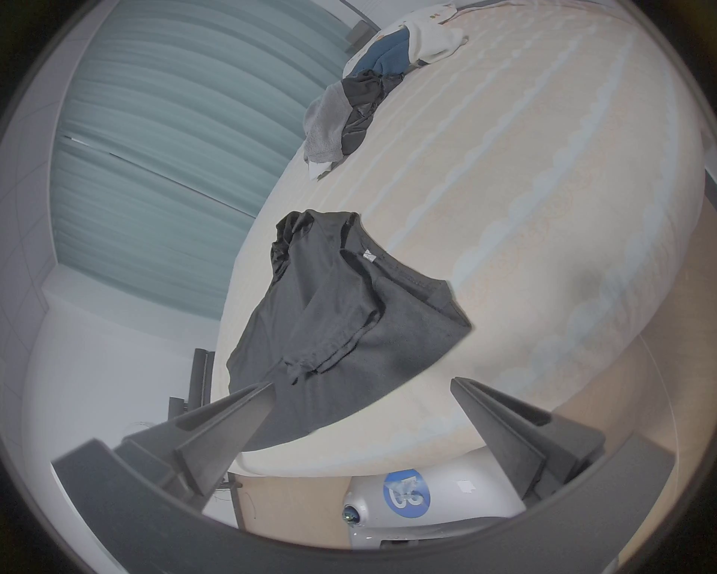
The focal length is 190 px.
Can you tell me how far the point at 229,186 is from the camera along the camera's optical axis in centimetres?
127.7

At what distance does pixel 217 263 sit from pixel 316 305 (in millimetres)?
2075

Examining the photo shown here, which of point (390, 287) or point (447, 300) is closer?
point (447, 300)

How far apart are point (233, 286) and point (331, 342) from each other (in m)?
1.124

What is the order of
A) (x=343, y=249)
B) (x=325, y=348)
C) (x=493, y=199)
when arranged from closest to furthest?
(x=493, y=199) → (x=325, y=348) → (x=343, y=249)

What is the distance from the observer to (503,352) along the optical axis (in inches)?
3.68

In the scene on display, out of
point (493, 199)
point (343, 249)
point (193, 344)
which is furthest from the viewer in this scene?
point (193, 344)

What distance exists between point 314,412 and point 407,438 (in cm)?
11.0

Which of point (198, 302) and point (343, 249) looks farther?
point (198, 302)

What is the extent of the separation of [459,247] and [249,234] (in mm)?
1487

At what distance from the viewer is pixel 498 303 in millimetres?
104

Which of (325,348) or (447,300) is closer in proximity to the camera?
(447,300)

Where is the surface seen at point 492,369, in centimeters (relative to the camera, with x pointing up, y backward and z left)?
(-4.9, -9.5, -7.9)

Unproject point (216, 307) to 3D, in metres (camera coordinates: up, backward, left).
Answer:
(-0.264, -2.152, 1.839)

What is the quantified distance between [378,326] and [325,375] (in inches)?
3.35

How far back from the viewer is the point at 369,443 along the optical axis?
13.6 centimetres

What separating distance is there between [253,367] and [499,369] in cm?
42.6

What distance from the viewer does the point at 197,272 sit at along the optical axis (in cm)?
172.4

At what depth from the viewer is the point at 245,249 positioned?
1144 mm

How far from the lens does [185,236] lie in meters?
1.415

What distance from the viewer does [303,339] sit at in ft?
0.787

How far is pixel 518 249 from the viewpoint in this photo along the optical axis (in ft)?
0.332

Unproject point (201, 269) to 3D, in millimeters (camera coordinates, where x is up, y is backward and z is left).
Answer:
(188, -1716, 1670)
